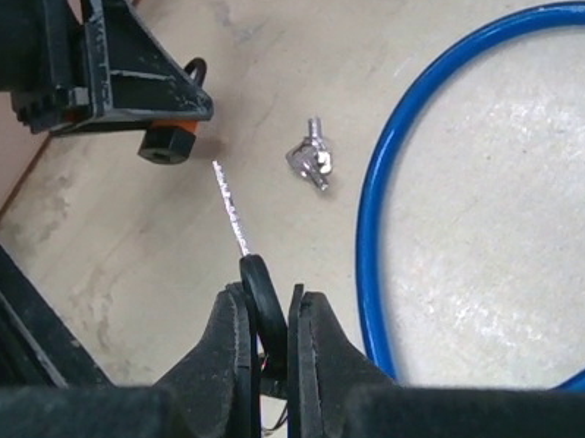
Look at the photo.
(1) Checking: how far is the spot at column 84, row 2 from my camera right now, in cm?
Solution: 33.5 cm.
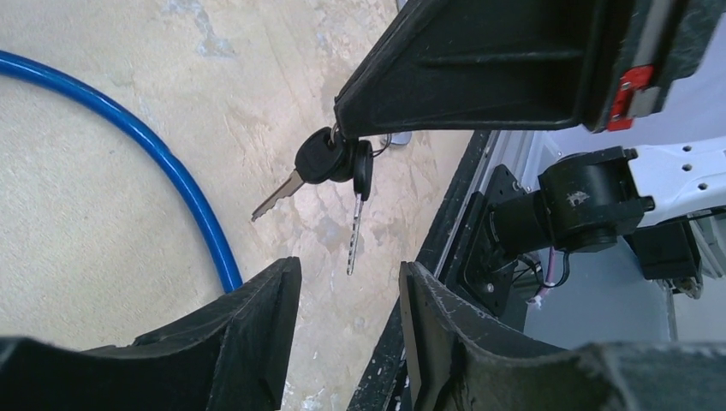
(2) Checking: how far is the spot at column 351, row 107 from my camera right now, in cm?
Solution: 12.9 cm.
